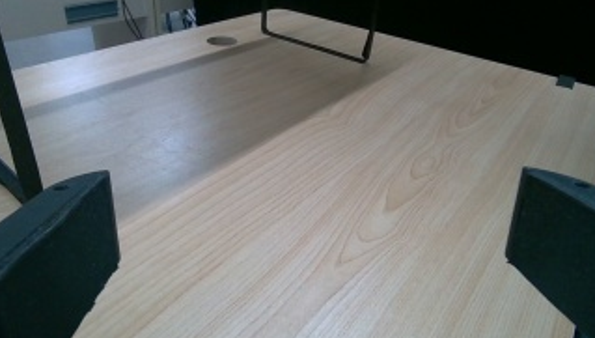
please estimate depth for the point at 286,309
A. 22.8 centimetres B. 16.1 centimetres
A. 22.8 centimetres

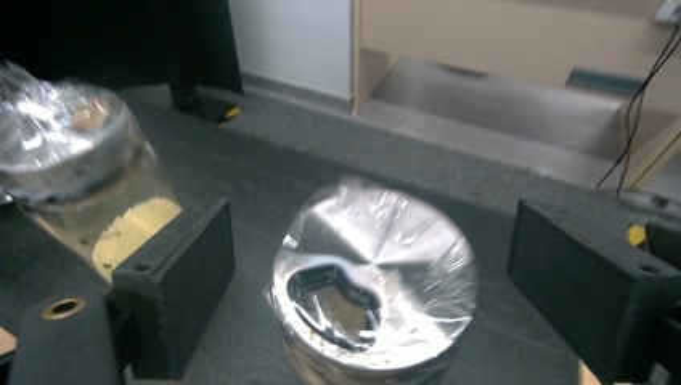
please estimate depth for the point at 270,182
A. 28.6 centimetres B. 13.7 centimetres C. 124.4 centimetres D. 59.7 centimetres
D. 59.7 centimetres

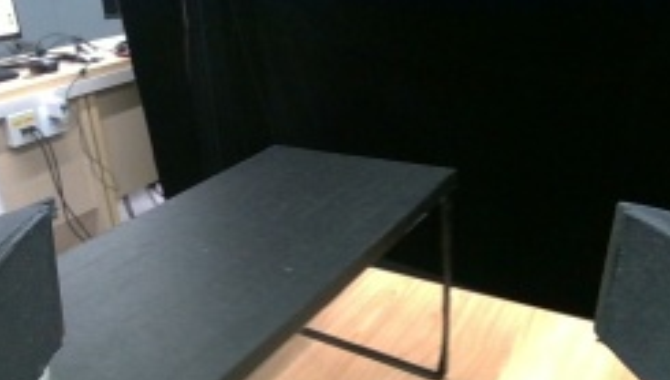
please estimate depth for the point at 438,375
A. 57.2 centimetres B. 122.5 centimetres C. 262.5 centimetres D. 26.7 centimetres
A. 57.2 centimetres

